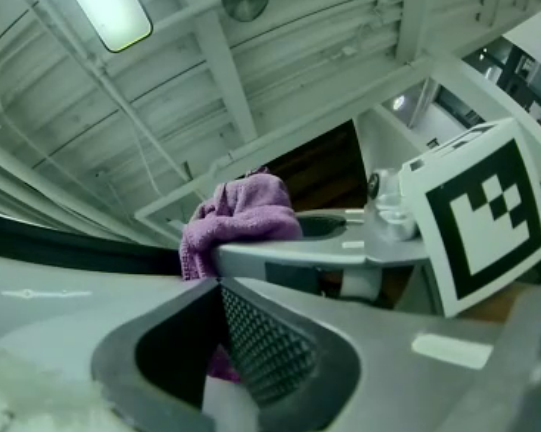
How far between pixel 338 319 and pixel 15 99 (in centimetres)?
157.3

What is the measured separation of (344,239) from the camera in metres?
0.14

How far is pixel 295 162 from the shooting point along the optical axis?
1.99 m

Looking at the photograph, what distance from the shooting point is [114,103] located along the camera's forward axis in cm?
96.2

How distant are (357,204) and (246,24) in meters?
2.01

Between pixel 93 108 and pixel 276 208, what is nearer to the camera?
pixel 276 208

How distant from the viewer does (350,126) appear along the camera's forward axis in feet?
6.45

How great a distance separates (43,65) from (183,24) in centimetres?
77.2

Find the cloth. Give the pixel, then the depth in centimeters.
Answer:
(241, 220), 15.2 centimeters

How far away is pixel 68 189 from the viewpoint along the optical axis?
1279 millimetres

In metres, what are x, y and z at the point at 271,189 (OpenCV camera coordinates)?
(0.001, -0.019, 0.165)

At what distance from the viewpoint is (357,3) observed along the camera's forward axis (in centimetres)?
111.0

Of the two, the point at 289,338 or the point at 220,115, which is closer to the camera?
the point at 289,338

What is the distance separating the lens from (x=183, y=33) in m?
0.83

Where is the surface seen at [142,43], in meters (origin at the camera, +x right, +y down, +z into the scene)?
(-0.607, -0.850, 0.770)

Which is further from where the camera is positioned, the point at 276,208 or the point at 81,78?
the point at 81,78

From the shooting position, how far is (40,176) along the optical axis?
2.522ft

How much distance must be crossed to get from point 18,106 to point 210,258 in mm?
1506
